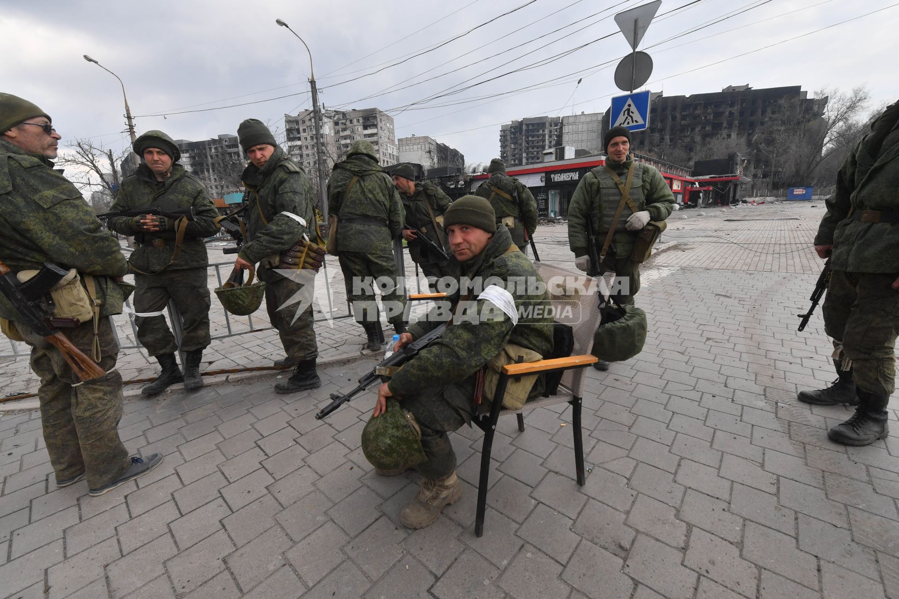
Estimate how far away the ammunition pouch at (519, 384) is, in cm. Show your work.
Edges: (529, 349), (502, 406)
Actual size ≈ 30.1 cm
Size in pixels = √((529 - 502)² + (406 - 349)²) = 63 px
Focal length ≈ 380 px
Distance from the camera = focal length · actual size / size in pixels = 380 · 30.1 / 63 = 181.6 cm
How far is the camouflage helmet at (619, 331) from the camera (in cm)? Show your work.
Edges: (620, 306), (620, 361)
Actual size ≈ 26.6 cm
Size in pixels = 361 - 306 = 55 px
Distance from the camera = focal length · actual size / size in pixels = 380 · 26.6 / 55 = 183.8 cm
